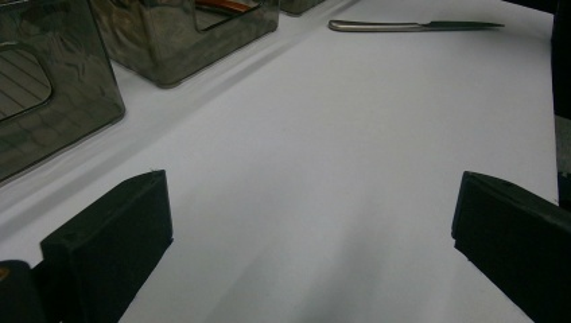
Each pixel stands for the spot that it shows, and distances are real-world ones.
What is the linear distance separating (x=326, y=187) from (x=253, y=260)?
0.06m

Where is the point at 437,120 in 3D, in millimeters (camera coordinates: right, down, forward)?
(118, -32, 228)

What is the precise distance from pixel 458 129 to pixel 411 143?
4.8 centimetres

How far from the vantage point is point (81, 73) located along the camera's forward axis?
155 millimetres

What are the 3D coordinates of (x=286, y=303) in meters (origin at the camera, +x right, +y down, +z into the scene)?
(0.000, 0.062, 0.128)

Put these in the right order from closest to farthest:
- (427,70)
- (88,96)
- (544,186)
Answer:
(88,96), (544,186), (427,70)

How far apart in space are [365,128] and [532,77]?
0.21m

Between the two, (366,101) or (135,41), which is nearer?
(135,41)

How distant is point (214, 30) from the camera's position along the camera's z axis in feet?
0.73

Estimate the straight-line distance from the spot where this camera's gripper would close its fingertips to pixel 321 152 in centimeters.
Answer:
7.9

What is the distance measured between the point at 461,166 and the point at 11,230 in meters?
0.26

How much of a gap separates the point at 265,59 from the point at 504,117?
20.6 cm

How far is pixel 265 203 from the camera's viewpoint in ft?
0.53

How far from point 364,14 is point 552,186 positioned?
264mm

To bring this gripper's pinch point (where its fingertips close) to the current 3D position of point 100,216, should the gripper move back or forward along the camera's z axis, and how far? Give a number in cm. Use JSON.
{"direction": "back", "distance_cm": 5.0}

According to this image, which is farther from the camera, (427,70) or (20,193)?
(427,70)

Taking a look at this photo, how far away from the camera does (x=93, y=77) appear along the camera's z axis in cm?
16.1

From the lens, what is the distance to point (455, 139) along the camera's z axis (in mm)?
215

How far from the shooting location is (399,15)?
36.0 centimetres

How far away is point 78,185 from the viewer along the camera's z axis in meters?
0.15

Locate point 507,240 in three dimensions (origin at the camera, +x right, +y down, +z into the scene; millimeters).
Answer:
(54, 19, 71)

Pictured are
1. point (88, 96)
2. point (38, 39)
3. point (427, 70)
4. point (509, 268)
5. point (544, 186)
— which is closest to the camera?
point (509, 268)

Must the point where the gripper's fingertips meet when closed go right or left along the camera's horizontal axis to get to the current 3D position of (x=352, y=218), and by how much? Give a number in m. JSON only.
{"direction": "right", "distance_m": 0.027}

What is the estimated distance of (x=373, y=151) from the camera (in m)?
0.20

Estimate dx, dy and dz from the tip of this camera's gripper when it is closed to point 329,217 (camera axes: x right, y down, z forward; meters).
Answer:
(0.014, 0.023, 0.046)

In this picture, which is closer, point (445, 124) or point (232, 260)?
point (232, 260)

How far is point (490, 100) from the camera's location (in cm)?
25.5
